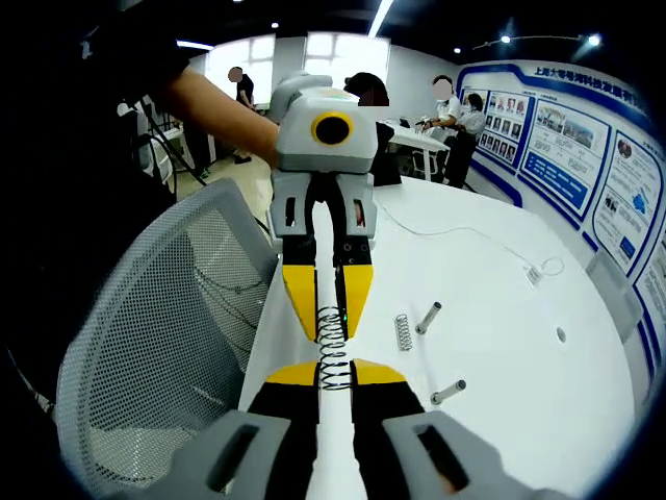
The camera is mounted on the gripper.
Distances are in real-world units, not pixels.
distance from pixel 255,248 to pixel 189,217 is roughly 13 cm
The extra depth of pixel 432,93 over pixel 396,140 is 140 cm.
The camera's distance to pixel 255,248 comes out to 34 cm.
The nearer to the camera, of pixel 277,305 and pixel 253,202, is pixel 277,305.
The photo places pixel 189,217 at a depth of 23 cm.
